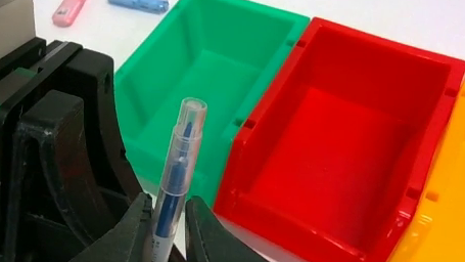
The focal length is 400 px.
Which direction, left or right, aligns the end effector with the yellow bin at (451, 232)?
right

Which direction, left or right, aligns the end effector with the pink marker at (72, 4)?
left

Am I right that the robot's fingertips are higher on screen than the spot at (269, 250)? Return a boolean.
true

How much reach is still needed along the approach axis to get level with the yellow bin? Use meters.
0.066 m

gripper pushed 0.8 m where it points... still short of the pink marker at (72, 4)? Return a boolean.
false

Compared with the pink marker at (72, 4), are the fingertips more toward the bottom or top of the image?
bottom

